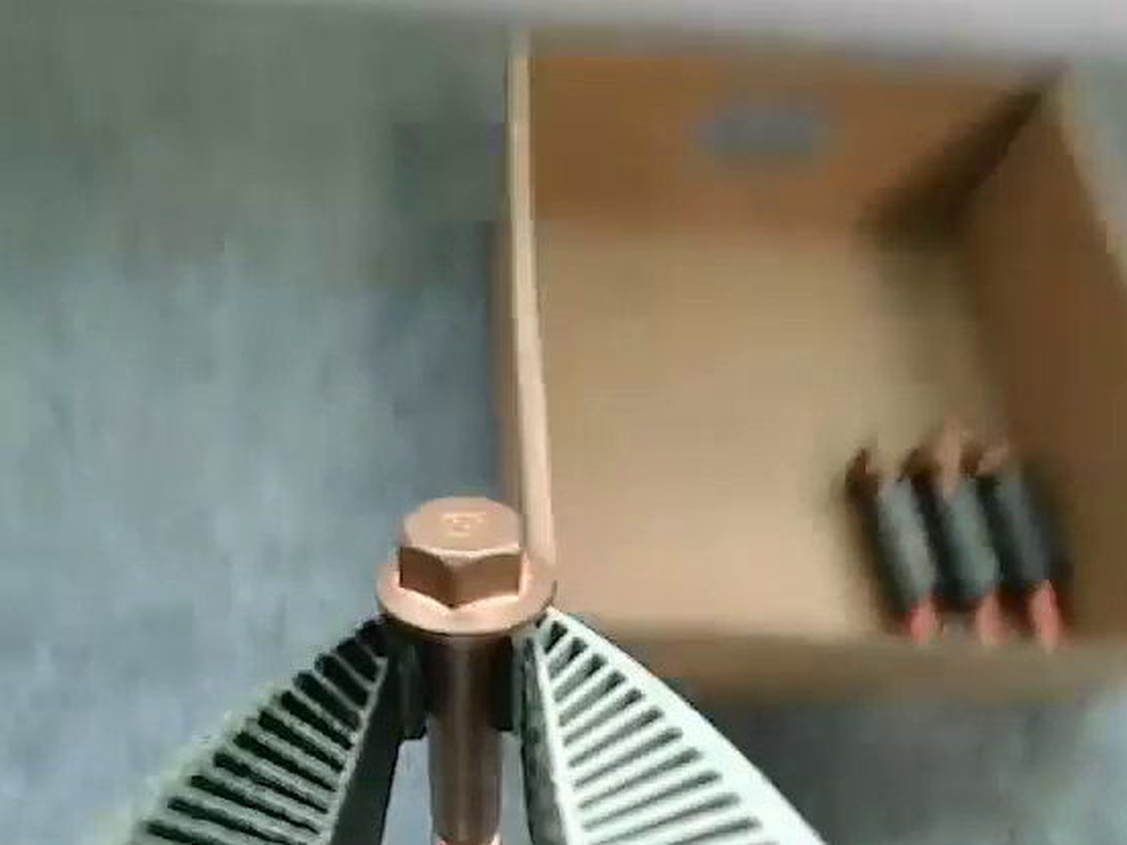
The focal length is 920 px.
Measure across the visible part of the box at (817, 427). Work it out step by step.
True size ≈ 19.5 cm
Opposite edges: (817, 56), (817, 690)
Apparent size = 690 - 56 = 634 px
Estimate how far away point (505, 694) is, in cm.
11.9
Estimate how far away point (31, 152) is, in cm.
33.9
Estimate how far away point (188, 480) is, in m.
0.283
